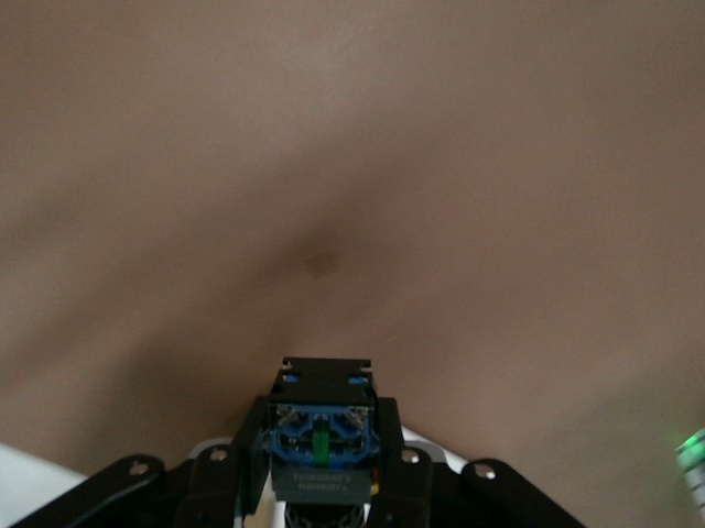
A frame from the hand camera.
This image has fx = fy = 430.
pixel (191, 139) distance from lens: 15 in.
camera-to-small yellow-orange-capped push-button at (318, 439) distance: 5 in.
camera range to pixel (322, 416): 5 in.
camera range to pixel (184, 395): 18 in.
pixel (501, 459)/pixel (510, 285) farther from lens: Pixel (501, 459).
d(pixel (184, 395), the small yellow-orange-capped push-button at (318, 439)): 15 in.
